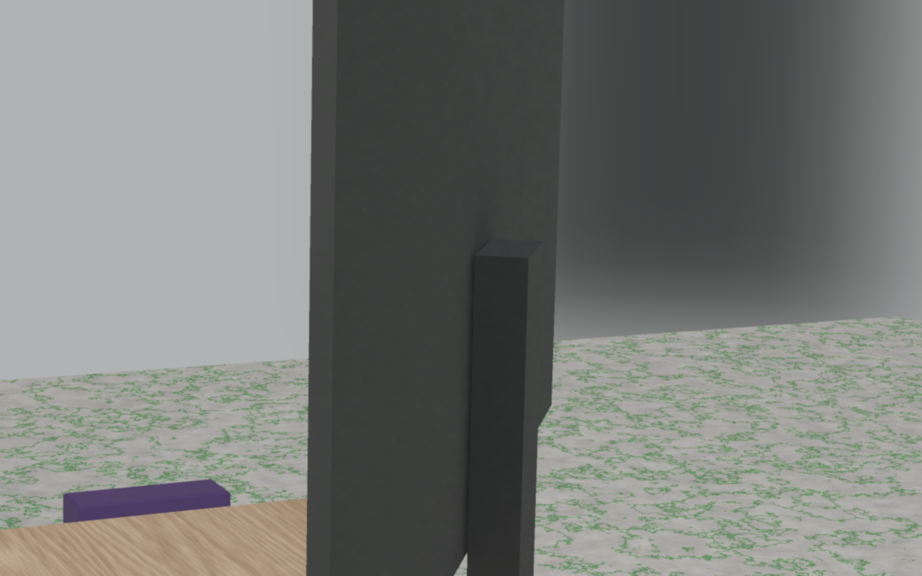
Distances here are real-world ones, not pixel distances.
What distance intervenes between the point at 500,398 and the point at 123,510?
2.171m

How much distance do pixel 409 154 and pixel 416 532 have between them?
161 mm

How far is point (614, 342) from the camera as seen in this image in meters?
6.338

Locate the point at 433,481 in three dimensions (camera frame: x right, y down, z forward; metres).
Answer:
(-0.012, 0.082, 0.871)

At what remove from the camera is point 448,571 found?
92.1cm

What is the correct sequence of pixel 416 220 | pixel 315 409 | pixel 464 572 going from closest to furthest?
pixel 315 409
pixel 416 220
pixel 464 572

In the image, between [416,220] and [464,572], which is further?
[464,572]

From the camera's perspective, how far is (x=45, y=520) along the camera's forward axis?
4257 mm

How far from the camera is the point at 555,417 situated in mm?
5308

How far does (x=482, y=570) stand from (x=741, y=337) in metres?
5.576

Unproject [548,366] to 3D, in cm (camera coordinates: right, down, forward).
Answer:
(5.4, 4.8, 126.6)

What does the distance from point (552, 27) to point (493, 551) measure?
0.365 m

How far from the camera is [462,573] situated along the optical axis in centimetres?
396.7

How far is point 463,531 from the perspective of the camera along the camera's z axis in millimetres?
959

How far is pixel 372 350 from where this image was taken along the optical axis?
729 millimetres

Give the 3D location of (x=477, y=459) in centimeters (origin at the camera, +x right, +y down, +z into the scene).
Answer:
(0.8, 8.0, 95.6)

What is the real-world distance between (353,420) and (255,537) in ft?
2.553

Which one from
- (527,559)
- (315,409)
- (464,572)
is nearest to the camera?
(315,409)

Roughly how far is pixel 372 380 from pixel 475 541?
0.819 ft

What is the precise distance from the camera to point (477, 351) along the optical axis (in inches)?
37.31

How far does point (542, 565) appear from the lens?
4.030 meters
